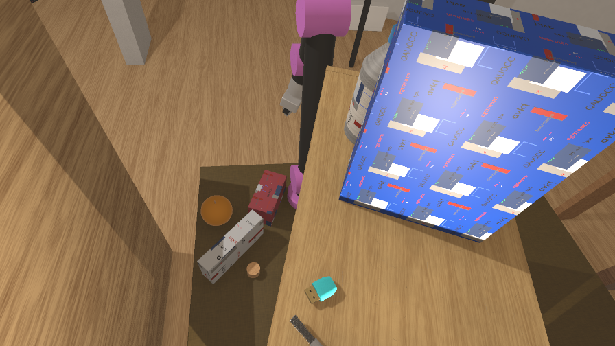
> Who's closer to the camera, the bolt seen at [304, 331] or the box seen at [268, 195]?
Going with the bolt.
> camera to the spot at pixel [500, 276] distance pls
I'd estimate 33.2 centimetres.
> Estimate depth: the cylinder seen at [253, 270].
78.2 centimetres.
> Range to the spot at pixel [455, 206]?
The camera is 31.7 centimetres from the spot at pixel [455, 206].
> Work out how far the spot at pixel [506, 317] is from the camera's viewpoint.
The spot at pixel [506, 317] sits about 30.7 centimetres away.
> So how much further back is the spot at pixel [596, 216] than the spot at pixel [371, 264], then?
154.7 centimetres.
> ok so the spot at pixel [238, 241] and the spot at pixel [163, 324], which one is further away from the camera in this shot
I'd go with the spot at pixel [163, 324].
